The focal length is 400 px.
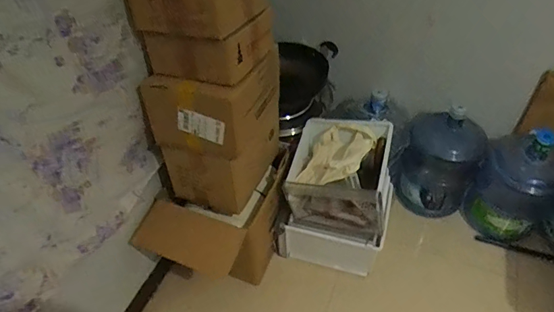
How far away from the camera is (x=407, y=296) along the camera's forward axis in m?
1.42

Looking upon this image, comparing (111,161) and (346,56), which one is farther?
(346,56)

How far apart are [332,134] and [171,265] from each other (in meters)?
0.66

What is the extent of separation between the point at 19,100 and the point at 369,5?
119.9 cm

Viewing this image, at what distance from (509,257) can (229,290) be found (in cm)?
95.1

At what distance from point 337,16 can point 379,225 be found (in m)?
0.77

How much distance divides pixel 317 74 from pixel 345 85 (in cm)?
28.9

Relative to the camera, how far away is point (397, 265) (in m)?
1.46

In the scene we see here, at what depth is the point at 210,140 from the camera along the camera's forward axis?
1.01 m

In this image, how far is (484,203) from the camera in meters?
1.40

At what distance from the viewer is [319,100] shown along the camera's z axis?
139.2 centimetres

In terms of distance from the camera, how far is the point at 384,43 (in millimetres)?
1583

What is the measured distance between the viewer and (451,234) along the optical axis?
144.3 centimetres

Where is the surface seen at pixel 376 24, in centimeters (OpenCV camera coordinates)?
(38.1, -50.3, 154.2)

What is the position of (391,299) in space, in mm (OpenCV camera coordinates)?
(407, 508, 1425)

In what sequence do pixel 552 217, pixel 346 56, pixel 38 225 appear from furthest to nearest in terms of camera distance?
1. pixel 346 56
2. pixel 552 217
3. pixel 38 225

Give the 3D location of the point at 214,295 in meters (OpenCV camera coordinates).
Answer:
(-0.210, 0.466, 1.345)

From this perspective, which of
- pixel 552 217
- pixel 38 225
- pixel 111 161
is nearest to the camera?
pixel 38 225

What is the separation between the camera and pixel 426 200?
1.46m

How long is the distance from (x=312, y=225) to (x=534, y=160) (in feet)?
2.31

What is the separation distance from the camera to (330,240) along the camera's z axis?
4.328 ft

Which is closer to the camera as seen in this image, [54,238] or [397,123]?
[54,238]
